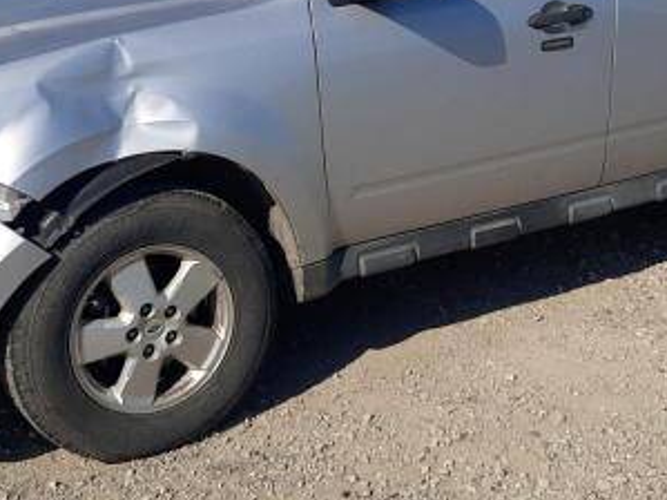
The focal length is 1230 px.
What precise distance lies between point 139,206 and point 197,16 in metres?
0.62

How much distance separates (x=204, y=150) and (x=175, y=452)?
3.09 feet

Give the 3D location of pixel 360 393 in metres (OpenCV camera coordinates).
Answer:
(0.09, 0.48, 4.18)

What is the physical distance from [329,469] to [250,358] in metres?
0.43

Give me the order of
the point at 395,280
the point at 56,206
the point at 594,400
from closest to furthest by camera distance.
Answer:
the point at 56,206 → the point at 594,400 → the point at 395,280

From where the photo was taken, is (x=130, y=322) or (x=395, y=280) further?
(x=395, y=280)

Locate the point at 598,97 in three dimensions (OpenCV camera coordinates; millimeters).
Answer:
(955, -549, 4404)

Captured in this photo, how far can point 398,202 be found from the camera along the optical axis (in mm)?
4099

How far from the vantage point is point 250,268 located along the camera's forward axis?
3.81m

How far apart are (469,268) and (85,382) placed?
2.08 metres

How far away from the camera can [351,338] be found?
15.2 feet

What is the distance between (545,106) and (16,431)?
2.08 meters

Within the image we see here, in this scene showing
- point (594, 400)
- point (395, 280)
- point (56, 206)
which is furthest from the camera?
point (395, 280)

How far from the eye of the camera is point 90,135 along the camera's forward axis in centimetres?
343

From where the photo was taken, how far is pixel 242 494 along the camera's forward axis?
362 centimetres

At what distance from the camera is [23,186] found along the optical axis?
131 inches

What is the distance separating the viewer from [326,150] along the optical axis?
387 centimetres

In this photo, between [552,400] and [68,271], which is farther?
[552,400]

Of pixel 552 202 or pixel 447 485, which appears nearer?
pixel 447 485

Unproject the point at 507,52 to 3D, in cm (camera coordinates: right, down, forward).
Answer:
(59, -67, 414)

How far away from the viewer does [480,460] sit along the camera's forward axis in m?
3.74

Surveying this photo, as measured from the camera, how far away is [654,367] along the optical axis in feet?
14.1

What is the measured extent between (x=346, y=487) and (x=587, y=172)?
5.25 feet
